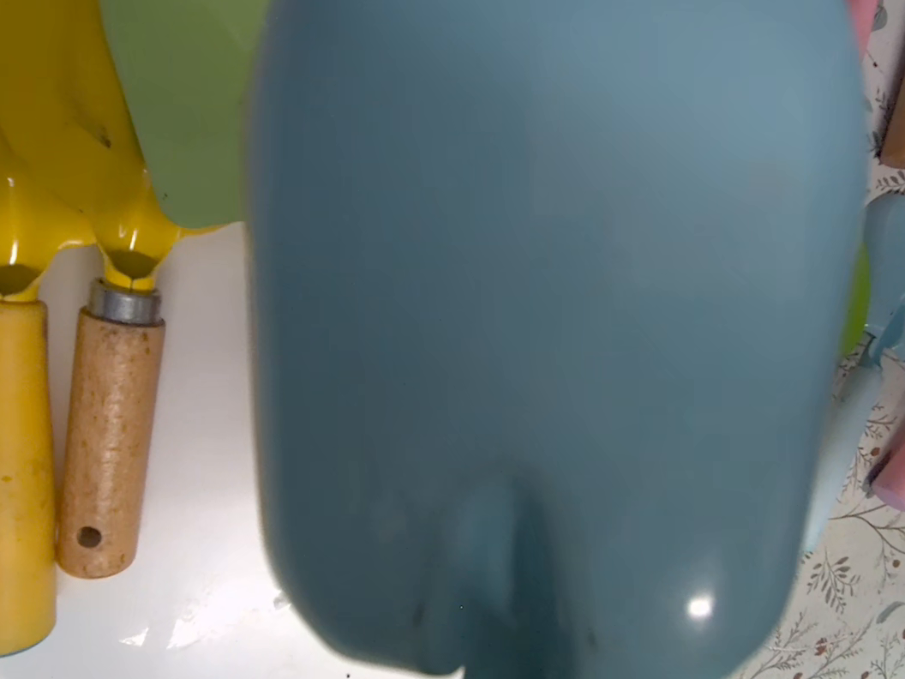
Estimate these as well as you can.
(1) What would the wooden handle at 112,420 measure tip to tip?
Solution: Approximately 0.075 m
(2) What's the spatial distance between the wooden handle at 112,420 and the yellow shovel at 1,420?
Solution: Approximately 0.025 m
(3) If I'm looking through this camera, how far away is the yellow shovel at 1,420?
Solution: Approximately 0.155 m
